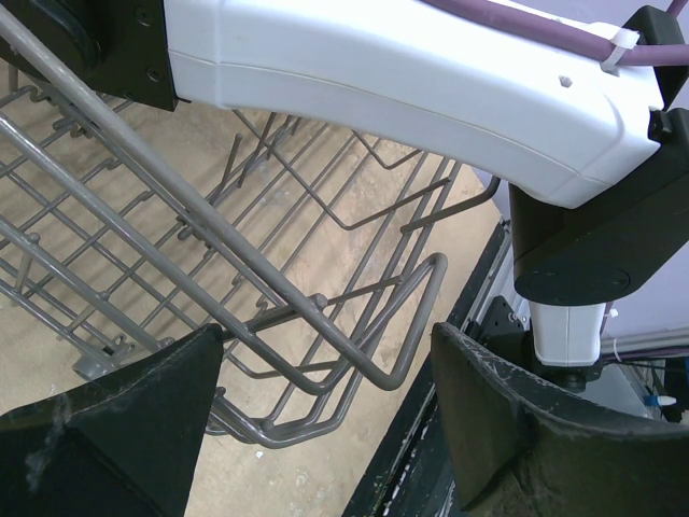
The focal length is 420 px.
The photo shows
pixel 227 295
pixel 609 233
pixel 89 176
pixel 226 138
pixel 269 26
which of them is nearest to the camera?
pixel 269 26

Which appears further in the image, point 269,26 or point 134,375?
point 269,26

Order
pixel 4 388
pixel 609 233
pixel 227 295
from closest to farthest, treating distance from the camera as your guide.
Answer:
pixel 609 233 < pixel 4 388 < pixel 227 295

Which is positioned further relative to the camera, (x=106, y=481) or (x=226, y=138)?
(x=226, y=138)

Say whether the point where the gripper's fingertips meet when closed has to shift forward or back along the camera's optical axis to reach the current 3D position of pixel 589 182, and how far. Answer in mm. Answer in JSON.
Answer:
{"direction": "forward", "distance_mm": 30}

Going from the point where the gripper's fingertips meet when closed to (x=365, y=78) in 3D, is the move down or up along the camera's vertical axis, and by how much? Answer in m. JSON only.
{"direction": "up", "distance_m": 0.092}

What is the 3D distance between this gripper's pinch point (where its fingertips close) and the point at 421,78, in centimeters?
9.7

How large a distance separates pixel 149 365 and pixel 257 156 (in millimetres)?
330

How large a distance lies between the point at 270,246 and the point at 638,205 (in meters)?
0.291

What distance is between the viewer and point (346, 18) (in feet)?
0.447

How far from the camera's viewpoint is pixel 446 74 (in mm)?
148

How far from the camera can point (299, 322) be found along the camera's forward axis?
15.23 inches

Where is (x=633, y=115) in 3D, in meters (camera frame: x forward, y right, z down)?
(0.157, 0.108, -0.056)

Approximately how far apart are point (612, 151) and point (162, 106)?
0.177 meters

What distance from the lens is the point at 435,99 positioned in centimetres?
15.7

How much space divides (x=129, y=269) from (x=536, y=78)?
0.274 meters

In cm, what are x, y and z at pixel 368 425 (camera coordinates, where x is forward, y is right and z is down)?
(40.5, 1.8, 15.9)

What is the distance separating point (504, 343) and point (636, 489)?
493 mm

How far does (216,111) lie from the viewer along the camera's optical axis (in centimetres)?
38.8

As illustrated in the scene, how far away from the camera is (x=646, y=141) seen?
157mm

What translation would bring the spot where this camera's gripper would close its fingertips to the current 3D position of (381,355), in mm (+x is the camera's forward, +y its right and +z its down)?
(292, 42, 74)

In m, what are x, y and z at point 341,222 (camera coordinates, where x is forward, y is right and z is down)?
(0.451, -0.009, -0.043)

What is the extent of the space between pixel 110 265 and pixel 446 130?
0.248 meters

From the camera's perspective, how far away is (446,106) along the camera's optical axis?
16.0 centimetres

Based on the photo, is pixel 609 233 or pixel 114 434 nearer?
pixel 114 434

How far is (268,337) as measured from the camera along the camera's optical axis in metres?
0.362

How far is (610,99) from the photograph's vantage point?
0.515 feet
